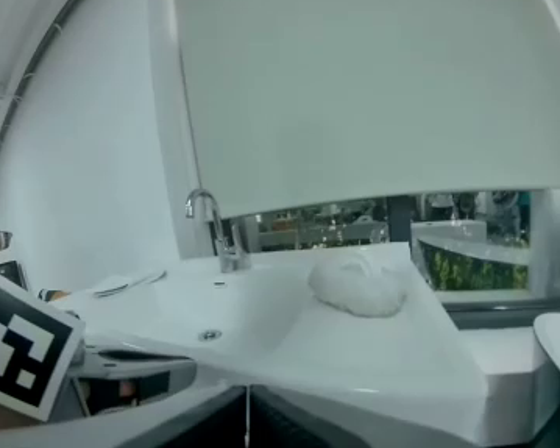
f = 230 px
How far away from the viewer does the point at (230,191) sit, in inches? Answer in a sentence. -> The point at (230,191) has a depth from the camera of 37.4 in.
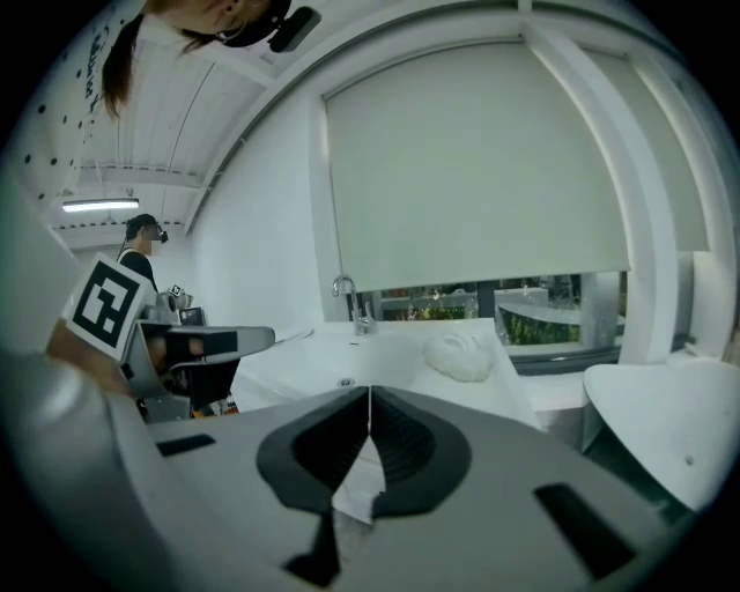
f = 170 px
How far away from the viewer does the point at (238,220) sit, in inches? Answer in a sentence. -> The point at (238,220) has a depth from the camera of 49.9 in.
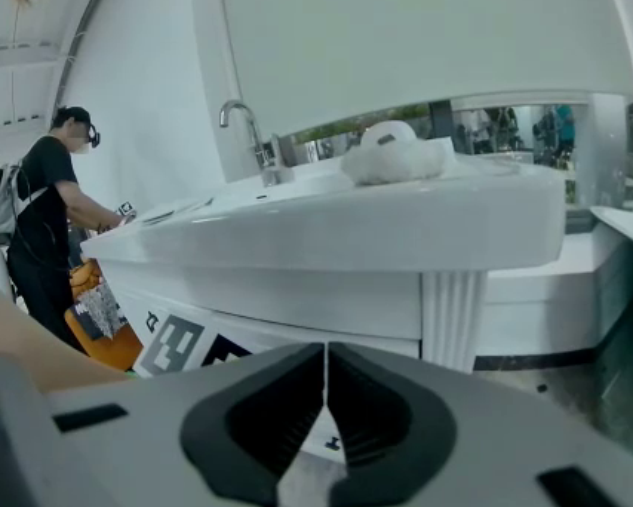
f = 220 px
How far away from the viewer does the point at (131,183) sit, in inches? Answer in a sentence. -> The point at (131,183) has a depth from the camera of 45.7 in.
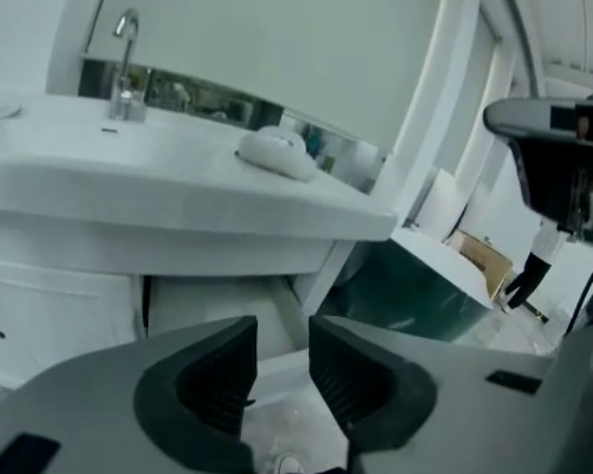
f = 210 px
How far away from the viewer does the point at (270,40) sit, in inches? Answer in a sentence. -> The point at (270,40) has a depth from the camera of 22.6 in.
